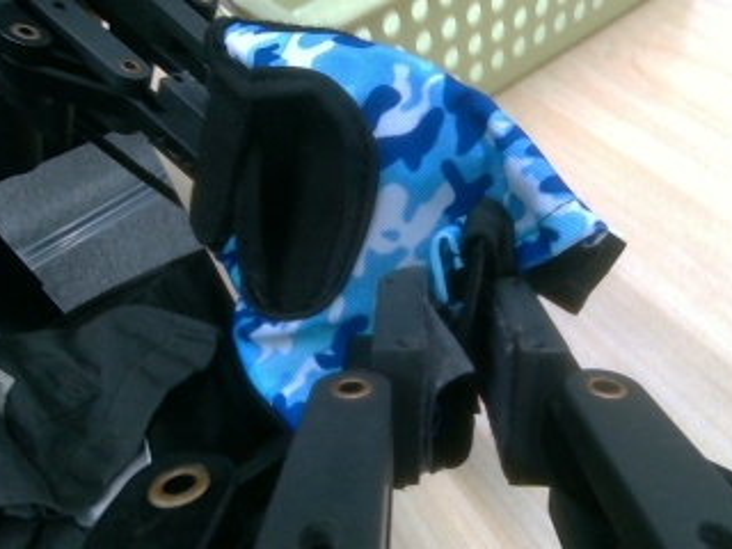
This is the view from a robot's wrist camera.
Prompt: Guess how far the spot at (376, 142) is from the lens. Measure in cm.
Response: 8.9 centimetres

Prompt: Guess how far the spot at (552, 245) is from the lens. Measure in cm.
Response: 8.5 centimetres

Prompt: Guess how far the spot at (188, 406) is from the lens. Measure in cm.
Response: 32.0 centimetres

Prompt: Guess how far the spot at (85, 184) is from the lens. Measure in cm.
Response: 143.9 centimetres

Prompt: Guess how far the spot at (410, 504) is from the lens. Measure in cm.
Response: 16.5 centimetres

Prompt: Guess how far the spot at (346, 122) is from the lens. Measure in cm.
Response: 8.8 centimetres

